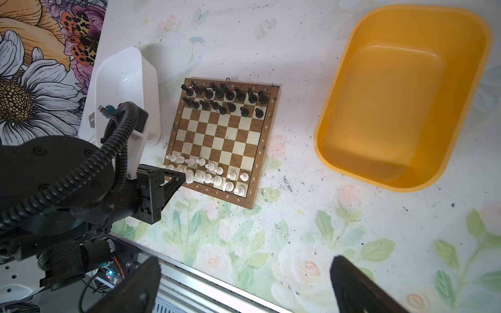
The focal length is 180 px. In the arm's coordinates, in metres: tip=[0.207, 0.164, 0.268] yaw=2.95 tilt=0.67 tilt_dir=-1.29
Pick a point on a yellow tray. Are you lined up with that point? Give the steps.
Yellow tray: at (413, 62)
Going straight down, the gripper lands at: (289, 208)
Gap right in the image ≈ 0.211 m
Gap up in the image ≈ 0.232 m
Image right, in the arm's axes = (cos(yaw), sin(yaw)) = (cos(2.95), sin(2.95)) = (-0.982, 0.190)
Image up, in the arm's axes = (-sin(yaw), cos(yaw)) = (-0.190, -0.982)
Move = gap right · image right + gap up · image up = 0.211 · (-0.982, 0.190) + 0.232 · (-0.190, -0.982) = (-0.251, -0.188) m
Target = tip + move = (0.207, 0.164) + (-0.251, -0.188) = (-0.044, -0.024) m
Length of the move = √((-0.251)² + (-0.188)²) = 0.314 m
Lined up (within 0.02 m)? 0.314 ≥ 0.02, so no
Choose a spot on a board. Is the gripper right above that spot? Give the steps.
Board: at (227, 138)
Going straight down, the gripper lands at: (289, 208)
Gap right in the image ≈ -0.125 m
Gap up in the image ≈ 0.136 m
Image right, in the arm's axes = (cos(yaw), sin(yaw)) = (cos(2.95), sin(2.95)) = (-0.982, 0.190)
Image up, in the arm's axes = (-sin(yaw), cos(yaw)) = (-0.190, -0.982)
Move = gap right · image right + gap up · image up = -0.125 · (-0.982, 0.190) + 0.136 · (-0.190, -0.982) = (0.097, -0.157) m
Target = tip + move = (0.207, 0.164) + (0.097, -0.157) = (0.304, 0.007) m
Length of the move = √(0.097² + (-0.157)²) = 0.185 m
Lined up (within 0.02 m)? 0.185 ≥ 0.02, so no
